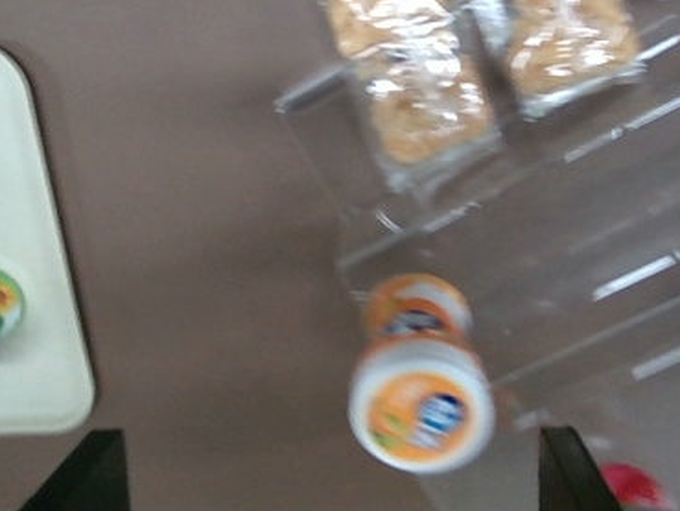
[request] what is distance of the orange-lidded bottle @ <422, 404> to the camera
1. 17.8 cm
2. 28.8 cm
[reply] 2. 28.8 cm
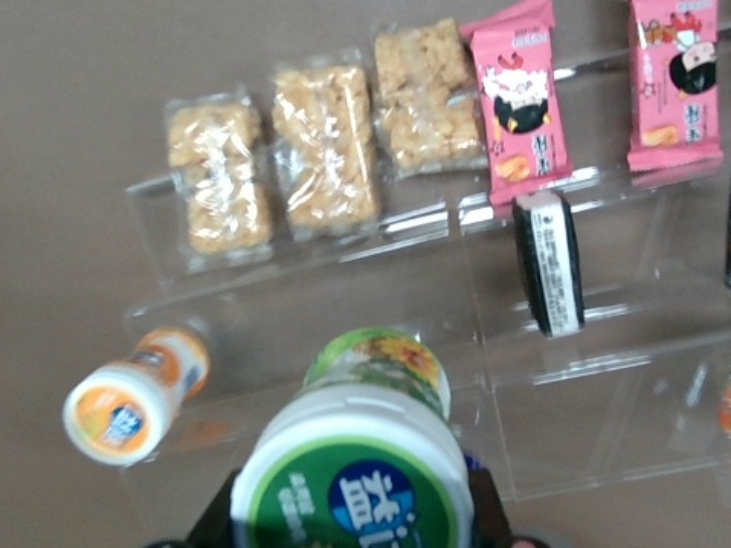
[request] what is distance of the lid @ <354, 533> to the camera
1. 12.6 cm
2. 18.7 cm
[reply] 1. 12.6 cm
